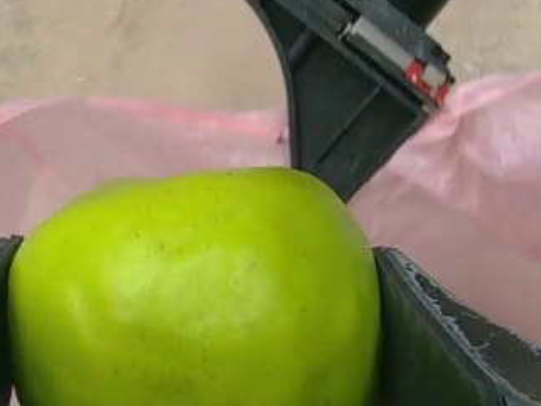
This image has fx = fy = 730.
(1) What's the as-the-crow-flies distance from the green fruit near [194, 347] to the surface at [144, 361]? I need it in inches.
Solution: Approximately 0.3 in.
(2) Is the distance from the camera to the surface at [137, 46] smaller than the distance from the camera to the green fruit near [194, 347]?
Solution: Nope
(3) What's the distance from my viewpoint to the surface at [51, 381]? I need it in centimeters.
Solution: Close to 10.7 cm.
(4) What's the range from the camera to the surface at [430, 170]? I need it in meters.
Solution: The surface at [430, 170] sits about 0.320 m away.
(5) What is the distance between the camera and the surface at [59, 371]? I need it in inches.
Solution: 4.2 in from the camera.
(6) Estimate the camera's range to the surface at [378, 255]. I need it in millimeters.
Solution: Depth: 137 mm.
